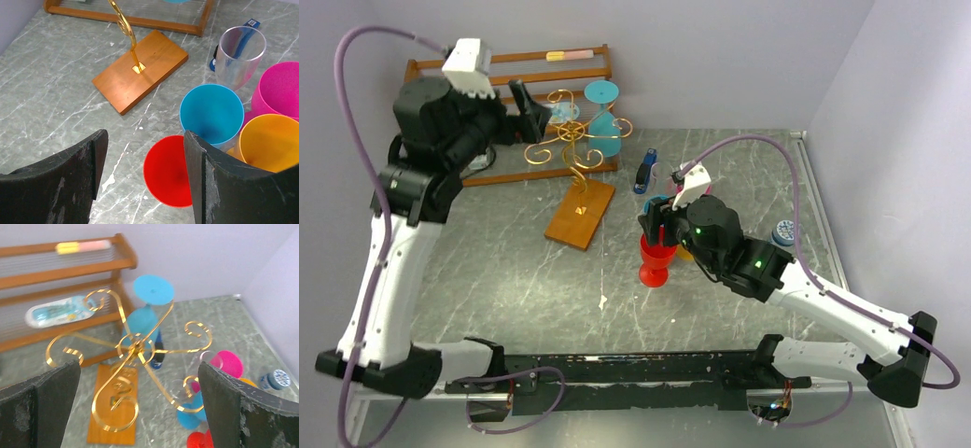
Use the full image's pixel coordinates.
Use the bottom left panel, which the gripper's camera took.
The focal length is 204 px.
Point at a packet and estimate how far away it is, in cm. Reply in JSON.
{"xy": [58, 312], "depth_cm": 50.2}
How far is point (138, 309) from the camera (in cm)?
43.0
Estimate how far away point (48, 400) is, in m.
0.100
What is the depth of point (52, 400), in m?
0.106
